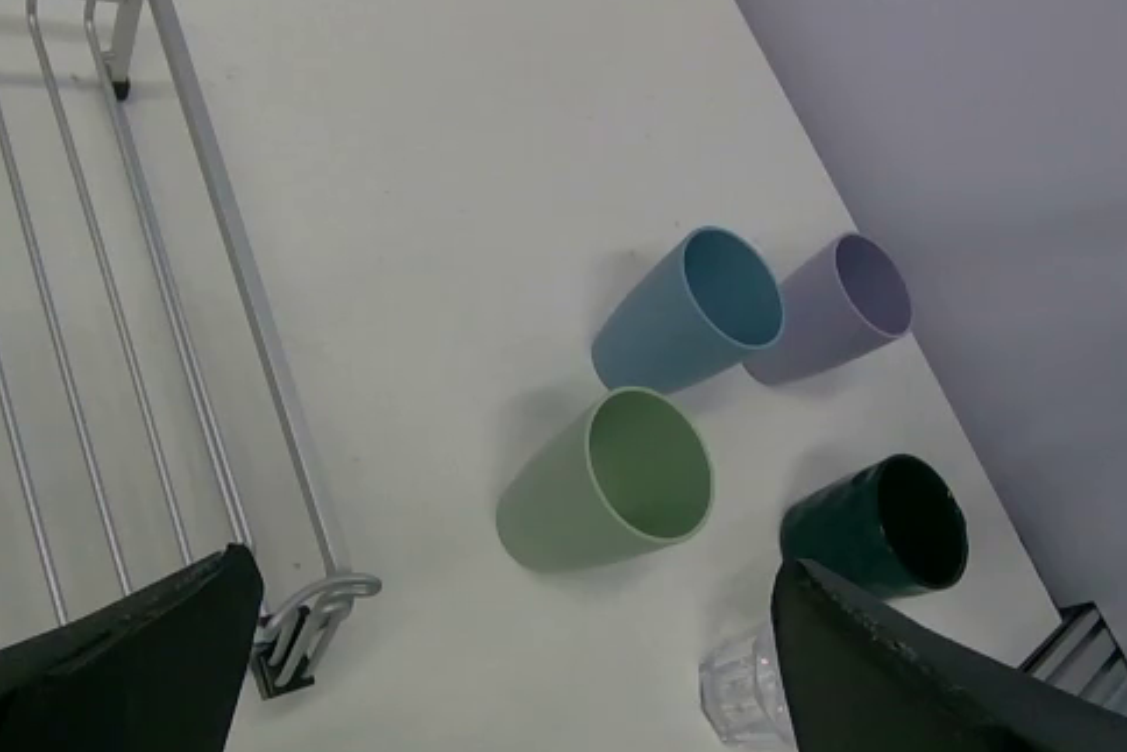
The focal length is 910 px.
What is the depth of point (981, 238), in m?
0.780
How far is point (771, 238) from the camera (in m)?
0.732
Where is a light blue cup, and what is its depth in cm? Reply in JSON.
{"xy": [699, 338], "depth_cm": 50.1}
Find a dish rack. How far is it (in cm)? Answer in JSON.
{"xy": [301, 622], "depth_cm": 32.3}
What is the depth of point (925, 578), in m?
0.571
